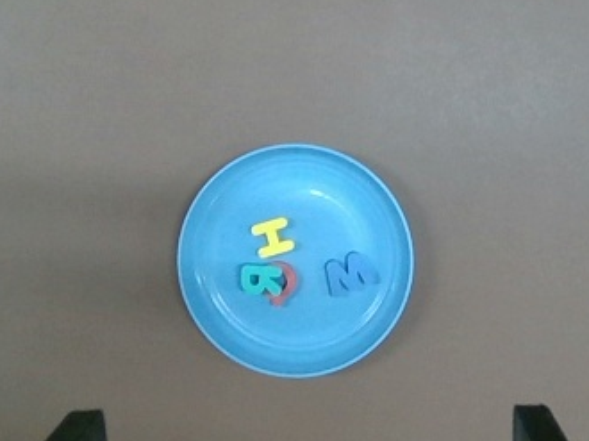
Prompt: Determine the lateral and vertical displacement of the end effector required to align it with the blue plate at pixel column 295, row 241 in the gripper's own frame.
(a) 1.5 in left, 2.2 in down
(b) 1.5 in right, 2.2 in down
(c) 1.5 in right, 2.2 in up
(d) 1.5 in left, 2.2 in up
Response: (a) 1.5 in left, 2.2 in down

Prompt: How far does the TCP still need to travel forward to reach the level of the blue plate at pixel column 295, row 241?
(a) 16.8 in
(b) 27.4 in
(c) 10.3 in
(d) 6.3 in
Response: (a) 16.8 in

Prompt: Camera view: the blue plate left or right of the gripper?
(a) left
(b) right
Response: (a) left

